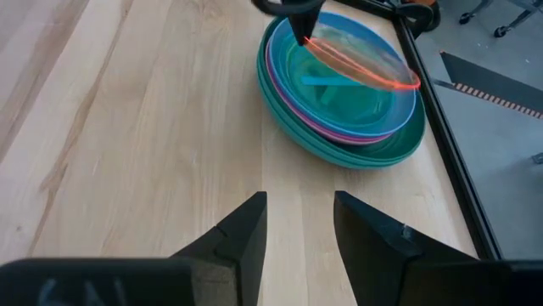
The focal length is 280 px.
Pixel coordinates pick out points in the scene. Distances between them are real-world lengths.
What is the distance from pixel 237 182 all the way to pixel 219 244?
0.241 m

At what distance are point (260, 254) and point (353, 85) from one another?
0.318m

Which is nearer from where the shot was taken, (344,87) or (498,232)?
(344,87)

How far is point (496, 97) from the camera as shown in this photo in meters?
2.432

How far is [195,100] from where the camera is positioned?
0.333 meters

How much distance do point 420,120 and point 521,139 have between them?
103.10 inches

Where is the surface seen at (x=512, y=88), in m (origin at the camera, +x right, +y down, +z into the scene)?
(2.266, -0.625, 2.593)

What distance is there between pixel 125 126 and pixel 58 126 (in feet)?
0.188

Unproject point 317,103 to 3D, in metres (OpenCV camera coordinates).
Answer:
(0.053, -0.060, 0.324)

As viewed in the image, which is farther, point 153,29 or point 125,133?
point 153,29

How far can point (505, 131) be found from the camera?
2.223m

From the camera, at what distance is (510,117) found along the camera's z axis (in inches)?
92.59

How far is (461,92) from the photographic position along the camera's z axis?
89.89 inches

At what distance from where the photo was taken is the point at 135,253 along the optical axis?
24.0cm

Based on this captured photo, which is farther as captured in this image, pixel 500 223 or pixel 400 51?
pixel 500 223

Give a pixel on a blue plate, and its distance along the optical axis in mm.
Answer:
[382, 115], 336 mm

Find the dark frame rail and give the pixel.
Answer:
(441, 144)

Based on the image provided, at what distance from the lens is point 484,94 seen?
237.8 centimetres

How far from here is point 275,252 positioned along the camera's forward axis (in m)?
0.282
